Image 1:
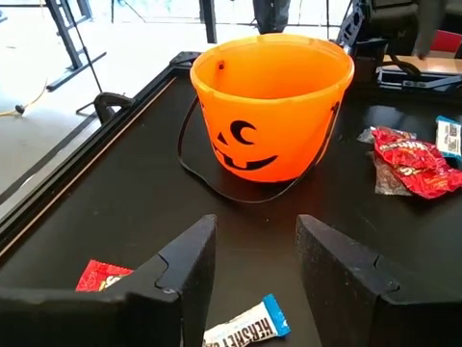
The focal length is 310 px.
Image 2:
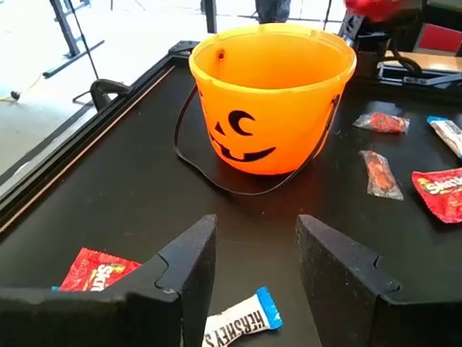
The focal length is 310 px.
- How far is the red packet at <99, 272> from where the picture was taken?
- 0.294 m.
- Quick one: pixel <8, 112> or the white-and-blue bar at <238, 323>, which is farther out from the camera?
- Pixel <8, 112>.
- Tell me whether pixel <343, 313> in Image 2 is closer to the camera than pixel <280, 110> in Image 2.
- Yes.
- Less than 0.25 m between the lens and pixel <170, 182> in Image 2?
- No.
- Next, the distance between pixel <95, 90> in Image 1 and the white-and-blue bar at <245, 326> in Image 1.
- 2.604 m.
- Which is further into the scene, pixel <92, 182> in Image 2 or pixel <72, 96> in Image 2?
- Pixel <72, 96> in Image 2.
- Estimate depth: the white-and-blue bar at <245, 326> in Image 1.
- 0.263 m.
